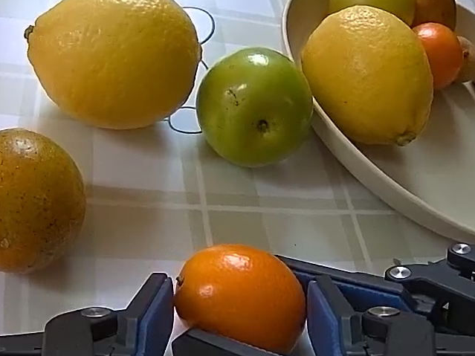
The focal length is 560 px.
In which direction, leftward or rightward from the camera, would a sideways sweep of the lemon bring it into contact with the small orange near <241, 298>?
rightward
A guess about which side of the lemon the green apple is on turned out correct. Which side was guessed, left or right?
right
